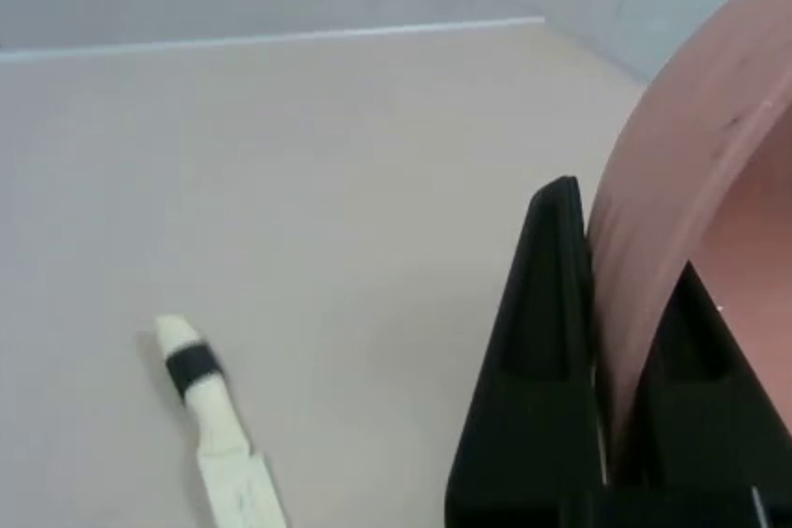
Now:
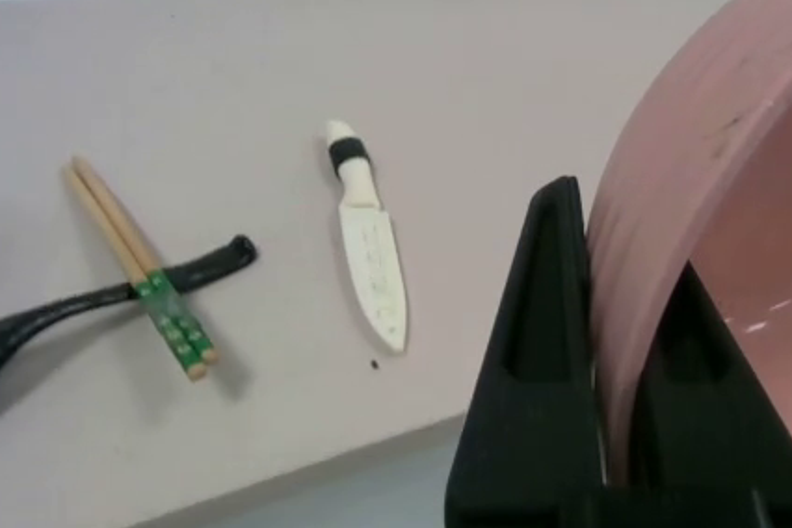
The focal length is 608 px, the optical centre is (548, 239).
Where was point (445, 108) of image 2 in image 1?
[295, 249]
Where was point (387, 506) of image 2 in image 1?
out of view
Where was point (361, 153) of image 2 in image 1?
[209, 354]
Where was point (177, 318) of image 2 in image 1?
out of view
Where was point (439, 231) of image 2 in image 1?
[328, 459]
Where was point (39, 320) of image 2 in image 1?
out of view
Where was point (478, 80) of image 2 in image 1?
[326, 198]
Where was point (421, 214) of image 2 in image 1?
[300, 435]
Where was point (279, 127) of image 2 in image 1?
[76, 305]
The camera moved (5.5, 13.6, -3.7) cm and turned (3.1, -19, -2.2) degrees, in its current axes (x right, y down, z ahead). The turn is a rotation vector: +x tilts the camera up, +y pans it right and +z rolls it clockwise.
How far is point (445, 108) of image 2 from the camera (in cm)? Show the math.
In image 1: (295, 249)
Lens distortion: small
Without the rotation = (295, 249) rotated by (-3.1, 19, 2.2) degrees = (509, 275)
Shift in y = 275 - 108 = 167 px
Pixels from centre = 275 - 239 = 36 px
Depth = (focal length * move down - pixels from centre * move ahead) / shift = (608 * 13.6 - 36 * (-3.7)) / 167 = (8268.8 - (-133.2)) / 167 = 8402 / 167 = 50.3 cm
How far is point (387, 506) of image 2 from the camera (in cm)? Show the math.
In image 1: out of view, so can't triangulate
Estimated depth ~ 31.1 cm
